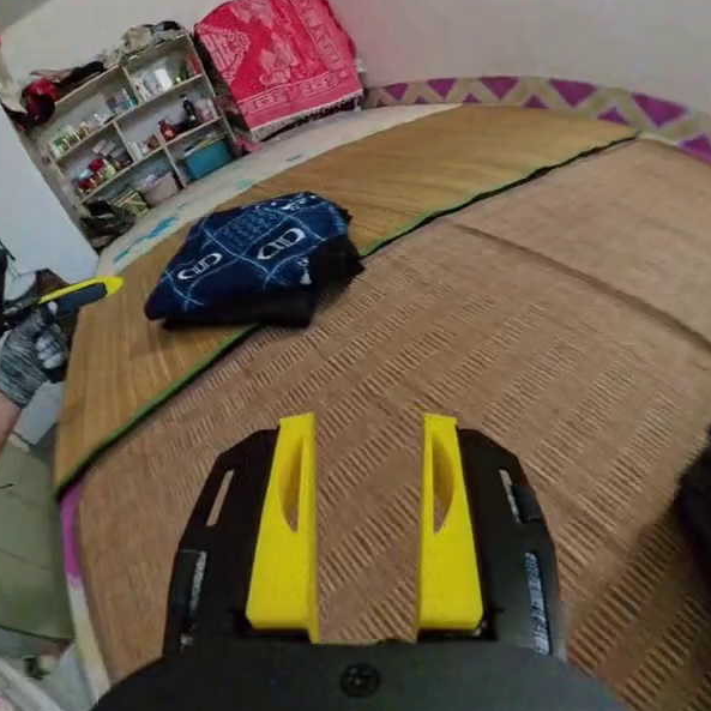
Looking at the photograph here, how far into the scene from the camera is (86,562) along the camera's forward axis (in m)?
0.236

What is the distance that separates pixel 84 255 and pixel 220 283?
2.122 m

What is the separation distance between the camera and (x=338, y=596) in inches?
7.06

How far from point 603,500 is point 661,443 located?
0.074 m

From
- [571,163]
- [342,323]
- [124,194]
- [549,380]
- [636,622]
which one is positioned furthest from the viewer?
[124,194]

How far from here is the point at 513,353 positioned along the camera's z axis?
285 mm

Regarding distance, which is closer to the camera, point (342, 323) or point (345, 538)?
point (345, 538)

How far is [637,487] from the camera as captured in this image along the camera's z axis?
174 millimetres

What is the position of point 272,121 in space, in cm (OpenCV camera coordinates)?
(-59.4, -172.8, 214.9)

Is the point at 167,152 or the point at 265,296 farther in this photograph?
the point at 167,152

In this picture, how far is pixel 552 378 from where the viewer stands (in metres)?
0.255

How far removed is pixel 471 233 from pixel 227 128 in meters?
2.743

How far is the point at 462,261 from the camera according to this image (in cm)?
40.2

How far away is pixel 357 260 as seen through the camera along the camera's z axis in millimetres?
441

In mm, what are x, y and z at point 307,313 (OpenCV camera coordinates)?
(-54, -48, 384)

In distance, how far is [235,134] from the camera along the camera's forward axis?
2.297m

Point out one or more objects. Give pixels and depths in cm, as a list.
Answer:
- woven mat [534,312]: 31.4 cm

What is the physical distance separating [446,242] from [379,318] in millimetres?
170
